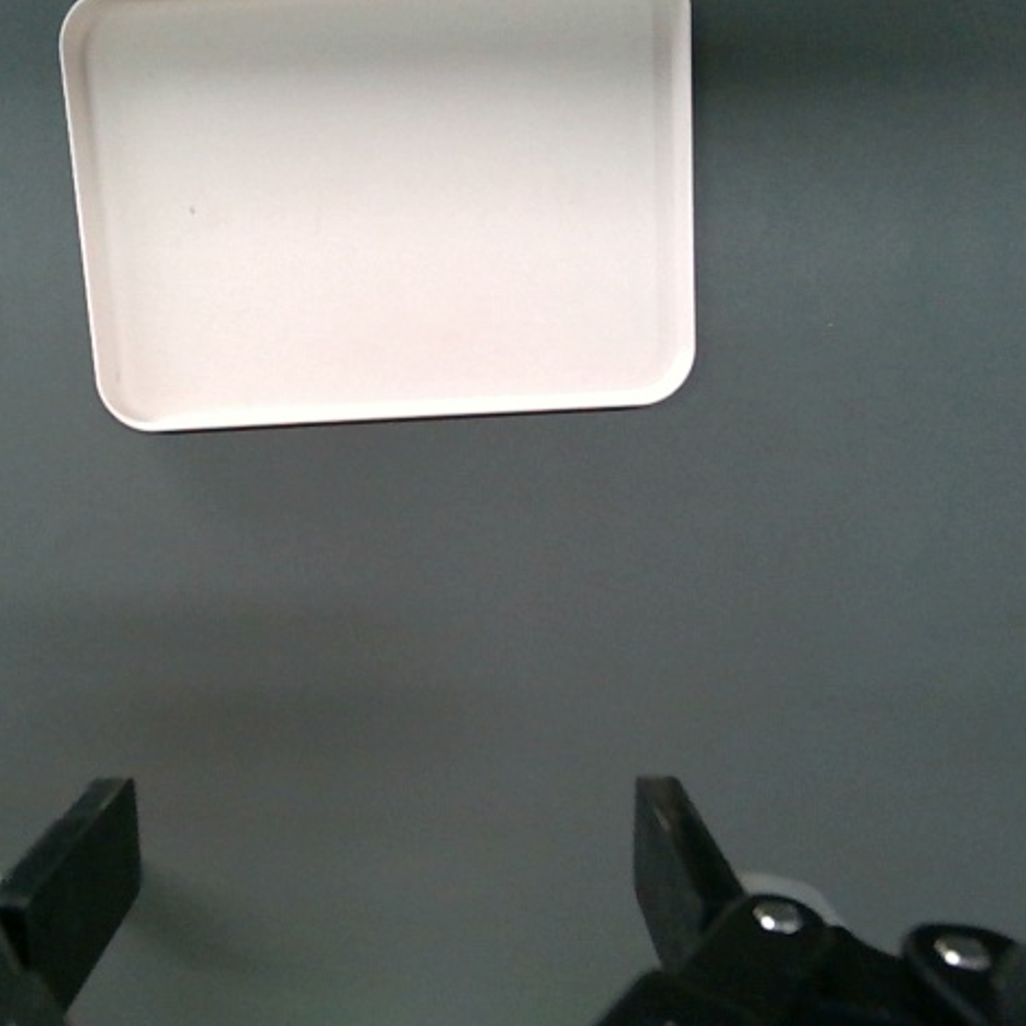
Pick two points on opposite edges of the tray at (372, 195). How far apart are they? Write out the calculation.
Actual size ≈ 37.6 cm
Edges: (78, 210), (690, 177)
Size in pixels = √((690 − 78)² + (210 − 177)²) = 613 px
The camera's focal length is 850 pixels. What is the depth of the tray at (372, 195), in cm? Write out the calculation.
Distance from the camera = focal length × actual size / size in pixels = 850 × 37.6 / 613 = 52.1 cm
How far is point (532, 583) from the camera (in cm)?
55.3
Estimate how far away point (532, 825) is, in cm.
58.1
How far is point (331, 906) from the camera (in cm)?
59.7
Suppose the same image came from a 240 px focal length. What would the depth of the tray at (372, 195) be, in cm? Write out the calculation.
Distance from the camera = focal length × actual size / size in pixels = 240 × 37.6 / 613 = 14.7 cm
